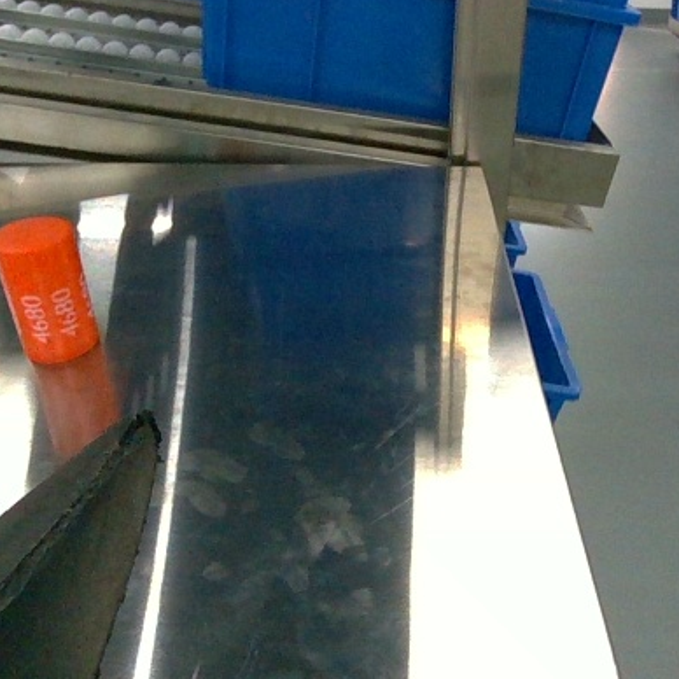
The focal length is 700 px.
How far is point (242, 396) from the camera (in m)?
0.421
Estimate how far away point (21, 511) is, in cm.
8.1
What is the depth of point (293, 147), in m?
0.750
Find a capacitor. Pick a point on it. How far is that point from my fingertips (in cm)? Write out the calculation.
Where the fingertips would meet: at (434, 433), depth ≈ 10.1 cm
Capacitor: at (48, 287), depth ≈ 41.9 cm
Forward = object depth - fingertip depth = 41.9 - 10.1 = 31.8 cm
Right of the fingertips ≈ -20.3 cm
Down from the fingertips ≈ -1.5 cm
Distance = √(forward² + right² + down²) = √(31.8² + (-20.3)² + (-1.5)²) = 37.8 cm
